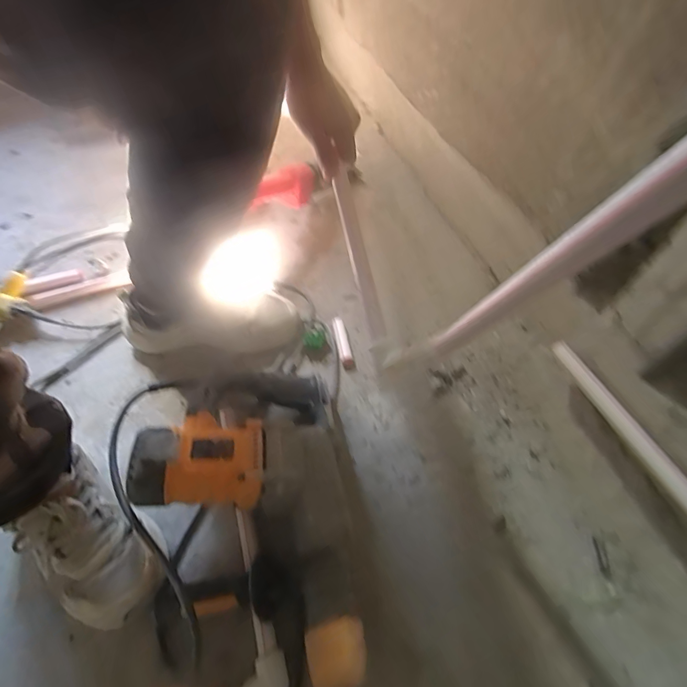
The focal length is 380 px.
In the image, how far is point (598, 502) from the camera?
0.460 m

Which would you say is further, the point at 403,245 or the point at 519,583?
the point at 403,245

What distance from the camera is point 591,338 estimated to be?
17.77 inches

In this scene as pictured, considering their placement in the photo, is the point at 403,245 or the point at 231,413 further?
the point at 403,245

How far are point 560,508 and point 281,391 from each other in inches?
15.12

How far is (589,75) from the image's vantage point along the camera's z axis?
352 mm

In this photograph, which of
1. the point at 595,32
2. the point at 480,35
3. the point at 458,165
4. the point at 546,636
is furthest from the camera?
the point at 458,165

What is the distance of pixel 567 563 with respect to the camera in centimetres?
43.3

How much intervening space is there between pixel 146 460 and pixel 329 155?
1.335ft

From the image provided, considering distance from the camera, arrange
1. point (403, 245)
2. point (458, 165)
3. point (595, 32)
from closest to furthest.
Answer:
point (595, 32)
point (458, 165)
point (403, 245)

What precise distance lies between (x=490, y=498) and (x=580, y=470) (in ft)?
0.382

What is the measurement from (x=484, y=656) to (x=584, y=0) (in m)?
0.643

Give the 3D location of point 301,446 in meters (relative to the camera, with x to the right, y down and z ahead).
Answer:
(-0.051, 0.124, 0.461)

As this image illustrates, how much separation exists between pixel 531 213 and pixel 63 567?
683mm

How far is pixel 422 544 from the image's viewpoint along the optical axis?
0.471 m

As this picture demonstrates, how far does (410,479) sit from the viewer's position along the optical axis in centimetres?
51.1

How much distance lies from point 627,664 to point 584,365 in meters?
0.302

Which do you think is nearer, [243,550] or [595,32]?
[595,32]

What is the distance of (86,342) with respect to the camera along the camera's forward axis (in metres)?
0.675

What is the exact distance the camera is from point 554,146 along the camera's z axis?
411 millimetres

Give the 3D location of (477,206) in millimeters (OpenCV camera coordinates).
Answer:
(213, -217, 608)

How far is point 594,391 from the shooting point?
0.438 metres

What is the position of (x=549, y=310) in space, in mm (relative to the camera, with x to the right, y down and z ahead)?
(286, -45, 531)
